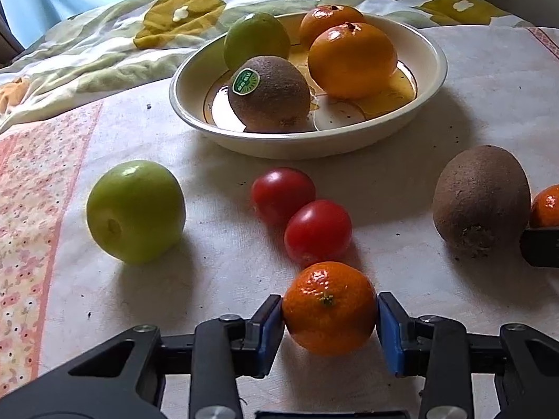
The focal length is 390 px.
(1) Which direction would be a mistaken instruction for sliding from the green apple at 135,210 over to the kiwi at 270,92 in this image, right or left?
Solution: Left.
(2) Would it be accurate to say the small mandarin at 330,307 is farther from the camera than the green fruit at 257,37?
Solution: No.
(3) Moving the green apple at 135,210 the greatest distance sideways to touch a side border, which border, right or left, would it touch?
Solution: Right.
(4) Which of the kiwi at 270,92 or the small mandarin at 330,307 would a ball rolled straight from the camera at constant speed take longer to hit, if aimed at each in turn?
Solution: The kiwi.
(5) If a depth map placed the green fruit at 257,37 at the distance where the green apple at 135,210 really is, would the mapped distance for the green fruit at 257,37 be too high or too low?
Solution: Too low.
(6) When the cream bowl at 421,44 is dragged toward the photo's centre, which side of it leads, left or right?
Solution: Left.
